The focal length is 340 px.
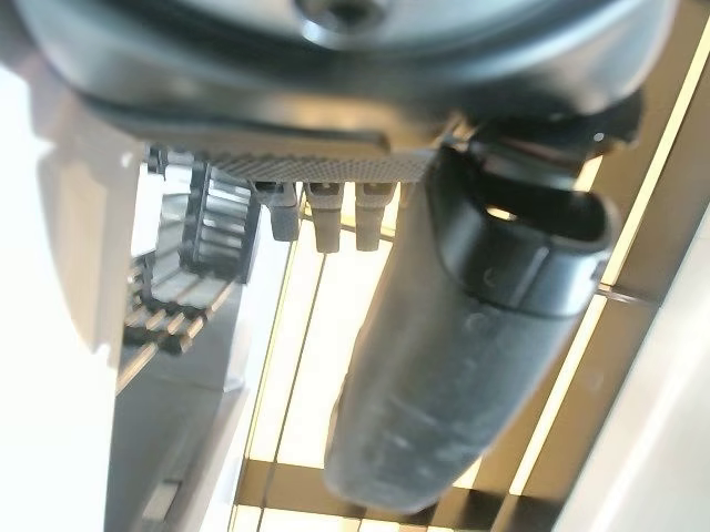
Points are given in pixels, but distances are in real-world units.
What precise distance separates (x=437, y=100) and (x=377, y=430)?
65mm

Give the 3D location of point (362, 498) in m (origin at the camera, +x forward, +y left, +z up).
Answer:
(0.085, 0.002, -0.055)

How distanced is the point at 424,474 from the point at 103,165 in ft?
0.33

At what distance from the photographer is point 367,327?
73 millimetres

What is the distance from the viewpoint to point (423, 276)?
61 mm

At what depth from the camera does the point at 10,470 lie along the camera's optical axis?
0.07 meters

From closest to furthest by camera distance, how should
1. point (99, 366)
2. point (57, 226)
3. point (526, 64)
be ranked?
point (526, 64) → point (57, 226) → point (99, 366)

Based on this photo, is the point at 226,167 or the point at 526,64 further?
the point at 226,167

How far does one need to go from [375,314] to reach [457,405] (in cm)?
2.4

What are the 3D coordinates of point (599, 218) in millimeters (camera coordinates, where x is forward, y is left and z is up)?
(57, -39, 10)

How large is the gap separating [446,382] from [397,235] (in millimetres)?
30

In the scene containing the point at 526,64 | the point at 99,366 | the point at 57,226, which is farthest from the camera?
the point at 99,366

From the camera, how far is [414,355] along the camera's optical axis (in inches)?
2.55

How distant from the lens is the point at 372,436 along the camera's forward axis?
7.5 cm

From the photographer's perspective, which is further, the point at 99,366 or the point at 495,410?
the point at 99,366

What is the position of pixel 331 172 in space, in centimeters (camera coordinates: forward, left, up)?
(7.5, 0.9, 2.4)

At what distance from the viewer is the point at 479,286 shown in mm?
56

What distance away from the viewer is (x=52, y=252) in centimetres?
6.8

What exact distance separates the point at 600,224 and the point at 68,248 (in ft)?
0.34

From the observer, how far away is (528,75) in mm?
47

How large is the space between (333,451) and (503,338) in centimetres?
5.3

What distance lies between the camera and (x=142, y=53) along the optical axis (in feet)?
0.15
